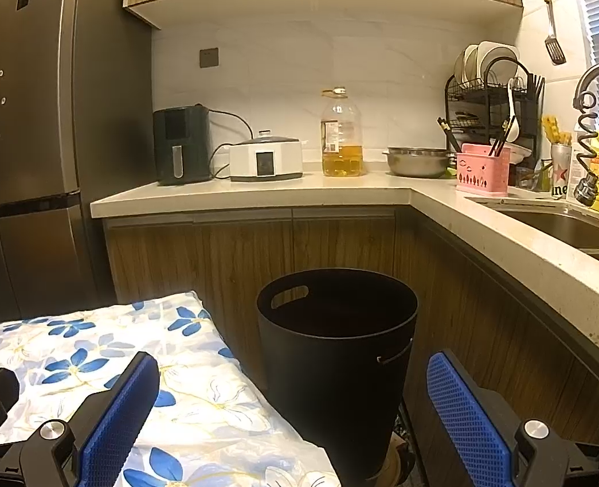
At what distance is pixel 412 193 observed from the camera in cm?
92.3

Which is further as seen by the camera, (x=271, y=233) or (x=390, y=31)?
(x=390, y=31)

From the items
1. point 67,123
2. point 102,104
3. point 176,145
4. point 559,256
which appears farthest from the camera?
point 176,145

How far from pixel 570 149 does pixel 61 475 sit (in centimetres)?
123.8

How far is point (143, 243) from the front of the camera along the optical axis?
3.377 feet

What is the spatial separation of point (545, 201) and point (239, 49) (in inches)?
51.74

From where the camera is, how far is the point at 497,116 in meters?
1.198

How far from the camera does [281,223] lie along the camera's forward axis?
3.307 ft

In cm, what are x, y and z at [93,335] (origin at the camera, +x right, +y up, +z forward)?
(-34.6, -15.0, 50.6)

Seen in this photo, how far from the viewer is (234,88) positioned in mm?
1414

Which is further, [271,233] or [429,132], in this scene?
[429,132]

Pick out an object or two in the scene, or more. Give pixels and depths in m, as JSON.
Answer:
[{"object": "air fryer", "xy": [183, 154], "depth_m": 1.238}, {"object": "dish rack", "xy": [495, 100], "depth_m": 1.124}, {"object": "steel bowl", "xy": [418, 163], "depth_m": 1.250}, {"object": "L-shaped counter", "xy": [271, 189], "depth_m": 0.985}, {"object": "dark fridge", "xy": [36, 134], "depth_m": 0.798}, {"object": "oil bottle", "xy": [341, 134], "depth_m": 1.253}]

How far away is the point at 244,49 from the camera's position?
136.9 centimetres

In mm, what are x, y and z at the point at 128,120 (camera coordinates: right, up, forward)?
(-662, 490, 1211)

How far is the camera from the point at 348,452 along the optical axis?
44.2 cm

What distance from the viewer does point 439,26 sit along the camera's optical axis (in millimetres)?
1297

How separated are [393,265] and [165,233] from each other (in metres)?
0.694

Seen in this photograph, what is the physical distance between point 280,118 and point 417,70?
0.647 metres
